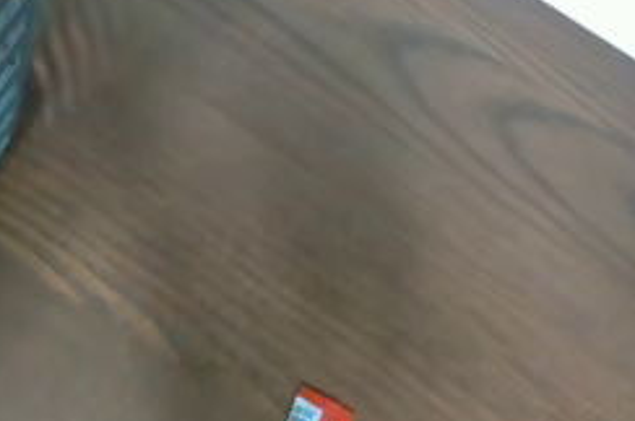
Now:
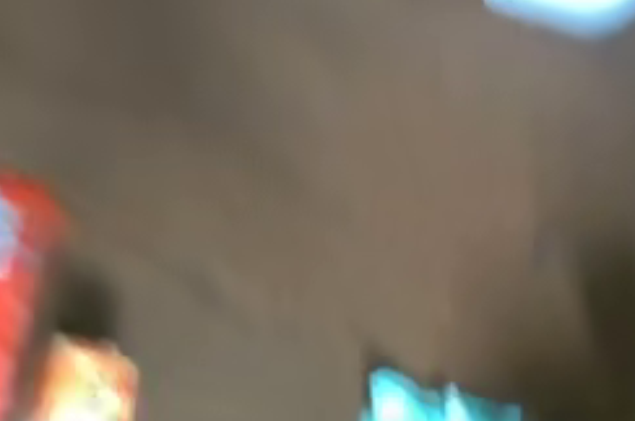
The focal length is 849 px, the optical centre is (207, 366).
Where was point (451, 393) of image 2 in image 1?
out of view
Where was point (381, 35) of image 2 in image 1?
[629, 350]
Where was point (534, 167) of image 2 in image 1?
out of view
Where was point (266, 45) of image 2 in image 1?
[535, 340]
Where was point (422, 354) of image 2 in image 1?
out of view
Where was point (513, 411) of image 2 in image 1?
out of view
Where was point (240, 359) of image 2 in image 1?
out of view
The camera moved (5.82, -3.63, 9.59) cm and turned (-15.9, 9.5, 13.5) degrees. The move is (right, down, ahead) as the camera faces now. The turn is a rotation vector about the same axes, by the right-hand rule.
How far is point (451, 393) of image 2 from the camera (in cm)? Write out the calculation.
Same point in image 1: out of view, so can't triangulate
Depth by eye ~ 41.6 cm
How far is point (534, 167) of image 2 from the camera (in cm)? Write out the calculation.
Same point in image 1: out of view, so can't triangulate
Depth by eye ~ 43.9 cm
